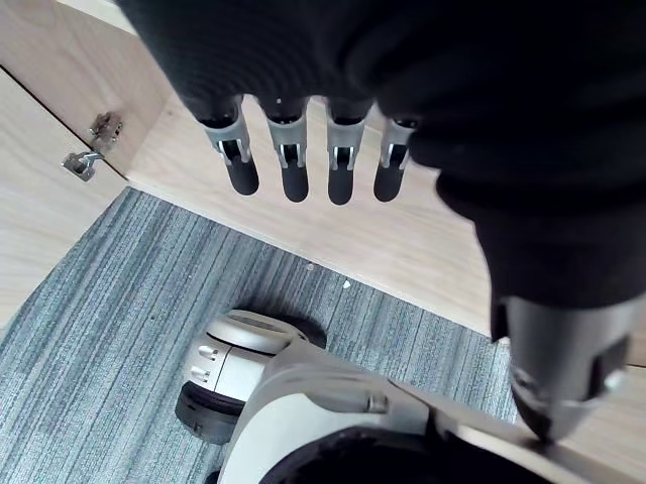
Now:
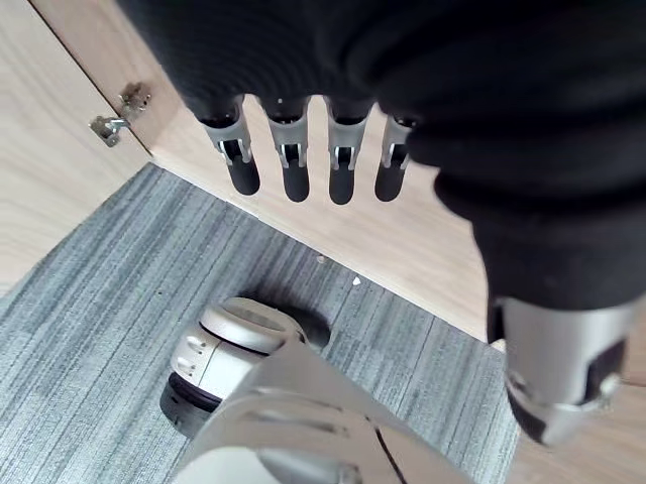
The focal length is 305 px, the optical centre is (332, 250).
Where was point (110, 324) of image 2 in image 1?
[106, 354]
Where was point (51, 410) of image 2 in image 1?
[58, 446]
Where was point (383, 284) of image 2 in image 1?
[372, 285]
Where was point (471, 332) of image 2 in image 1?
[459, 321]
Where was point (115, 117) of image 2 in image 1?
[88, 151]
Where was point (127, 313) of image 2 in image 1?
[122, 341]
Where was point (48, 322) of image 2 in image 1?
[42, 360]
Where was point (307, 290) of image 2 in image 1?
[299, 298]
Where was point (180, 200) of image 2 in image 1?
[162, 221]
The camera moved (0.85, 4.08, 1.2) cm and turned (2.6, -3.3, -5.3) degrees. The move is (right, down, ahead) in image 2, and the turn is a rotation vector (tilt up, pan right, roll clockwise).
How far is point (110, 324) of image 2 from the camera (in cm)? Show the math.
Same point in image 1: (106, 354)
Lens distortion: small
With the camera's turn undone = (106, 354) rotated by (-2.6, 3.3, 5.3) degrees = (120, 345)
Disparity in y = 345 - 324 = 21 px
Pixels from centre = 345 - 250 = 95 px
Depth = (focal length × move down - pixels from centre × move ahead) / disparity = (305 × 4.08 - 95 × 1.2) / 21 = (1244.4 - 114) / 21 = 1130.4 / 21 = 53.8 cm
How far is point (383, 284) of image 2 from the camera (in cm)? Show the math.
Same point in image 1: (372, 285)
Lens distortion: small
With the camera's turn undone = (372, 285) rotated by (-2.6, 3.3, 5.3) degrees = (386, 304)
Disparity in y = 304 - 284 = 20 px
Pixels from centre = 304 - 250 = 54 px
Depth = (focal length × move down - pixels from centre × move ahead) / disparity = (305 × 4.08 - 54 × 1.2) / 20 = (1244.4 - 64.8) / 20 = 1179.6 / 20 = 59.0 cm
